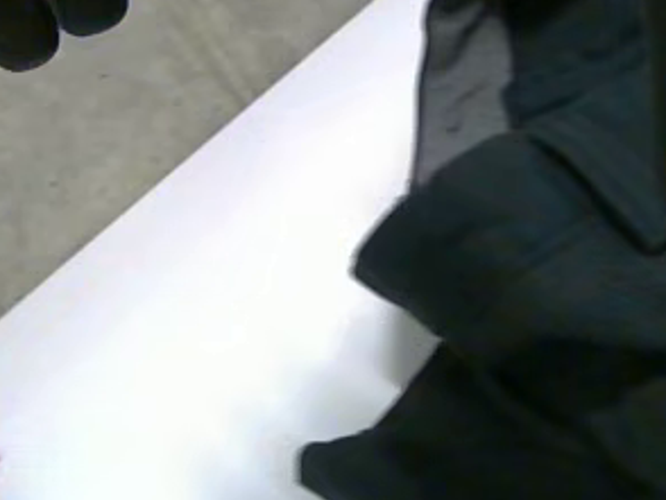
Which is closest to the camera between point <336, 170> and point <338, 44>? point <336, 170>
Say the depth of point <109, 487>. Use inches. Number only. 13.9
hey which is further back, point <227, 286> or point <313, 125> point <313, 125>
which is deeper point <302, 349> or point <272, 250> point <272, 250>
